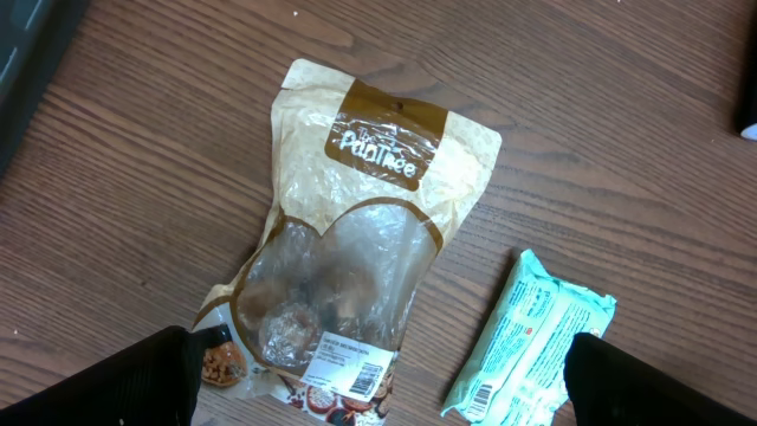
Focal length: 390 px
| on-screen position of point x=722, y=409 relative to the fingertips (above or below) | Below. |
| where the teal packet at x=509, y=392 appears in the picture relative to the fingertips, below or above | Below. |
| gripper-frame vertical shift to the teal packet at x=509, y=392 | Down: 15 centimetres. |
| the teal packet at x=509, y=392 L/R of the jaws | Right. |
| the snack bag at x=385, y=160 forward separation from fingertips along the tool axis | 17 centimetres. |
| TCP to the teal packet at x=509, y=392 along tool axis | 11 centimetres. |
